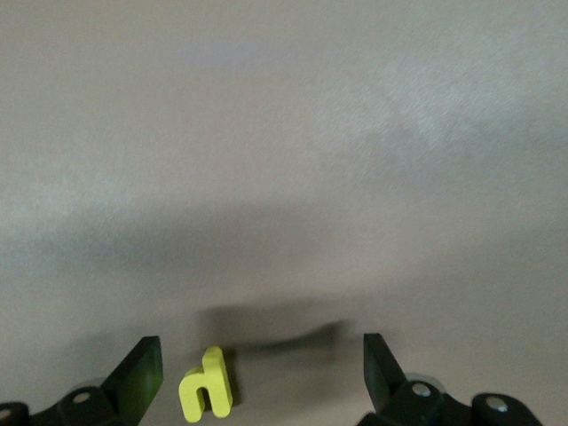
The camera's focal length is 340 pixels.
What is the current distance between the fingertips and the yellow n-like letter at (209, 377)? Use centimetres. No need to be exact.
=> About 3 centimetres from the yellow n-like letter at (209, 377).
